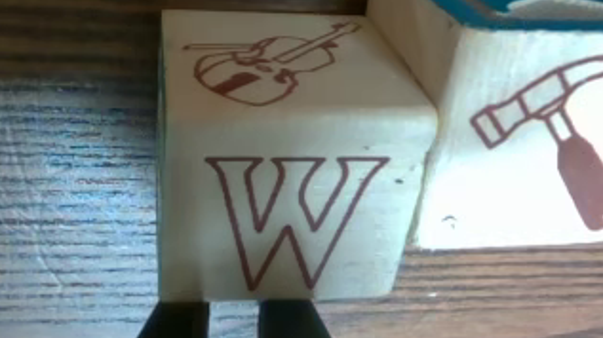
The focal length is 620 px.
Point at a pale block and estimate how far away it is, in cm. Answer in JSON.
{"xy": [295, 111], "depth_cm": 6.6}
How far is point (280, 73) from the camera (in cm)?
7.4
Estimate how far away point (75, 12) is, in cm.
8.8
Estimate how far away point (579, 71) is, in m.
0.07
